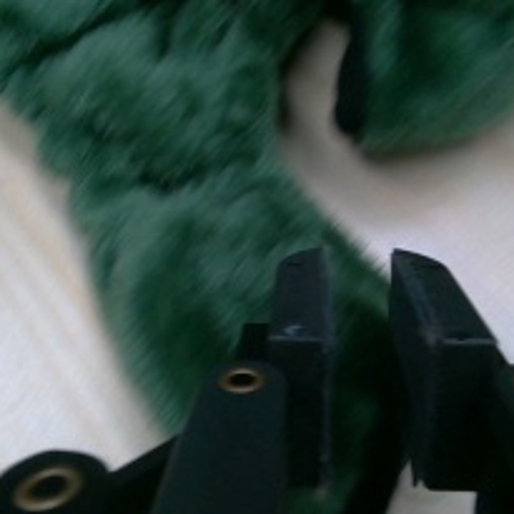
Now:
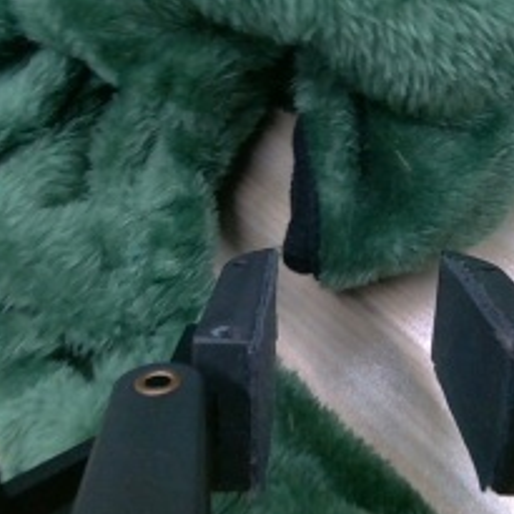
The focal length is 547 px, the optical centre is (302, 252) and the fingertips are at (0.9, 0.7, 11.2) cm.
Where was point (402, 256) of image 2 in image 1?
[425, 121]
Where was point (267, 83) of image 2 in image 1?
out of view
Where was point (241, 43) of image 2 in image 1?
out of view
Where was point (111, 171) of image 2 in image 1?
[193, 43]
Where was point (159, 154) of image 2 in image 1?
[235, 31]
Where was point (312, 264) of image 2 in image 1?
[354, 124]
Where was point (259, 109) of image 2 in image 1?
[318, 6]
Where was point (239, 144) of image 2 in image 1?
[299, 32]
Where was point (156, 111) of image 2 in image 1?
out of view
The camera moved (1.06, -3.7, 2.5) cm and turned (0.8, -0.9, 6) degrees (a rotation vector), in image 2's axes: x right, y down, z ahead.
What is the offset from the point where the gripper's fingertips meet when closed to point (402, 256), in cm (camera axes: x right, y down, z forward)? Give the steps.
Match in image 1: (425, 121)
Lens distortion: small
Corrected for the turn = (425, 121) rotated by (-0.8, 0.9, -6) degrees = (420, 116)
Shift in y = 116 - 256 = -140 px
Pixels from centre = 116 - 252 = -136 px
Depth = (focal length * move down - pixels from centre * move ahead) / shift = (547 * (-3.7) - (-136) * 2.5) / (-140) = (-2023.9 - (-340)) / (-140) = -1683.9 / (-140) = 12.0 cm
Right of the camera = (x - centre x) * depth / focal length = (402 - 302) * 12.0 / 547 = 2.2 cm
Down from the camera = (y - centre y) * depth / focal length = (256 - 252) * 12.0 / 547 = 0.1 cm
From the fingertips = (right, down, depth) - fingertips = (2.2, 0.1, 12.0) - (0.9, 0.7, 11.2) = (1.3, -0.6, 0.8) cm
Between the fingers? maybe
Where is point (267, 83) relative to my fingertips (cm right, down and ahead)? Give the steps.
Match in image 1: out of view, so can't triangulate
Depth ≈ 13.1 cm
Right of the camera = (x - centre x) * depth / focal length = (267 - 302) * 13.1 / 547 = -0.8 cm
Down from the camera = (y - centre y) * depth / focal length = (83 - 252) * 13.1 / 547 = -4.0 cm
From the fingertips = (right, down, depth) - fingertips = (-0.8, -4.0, 13.1) - (0.9, 0.7, 11.2) = (-1.7, -4.7, 1.9) cm
Between the fingers? no
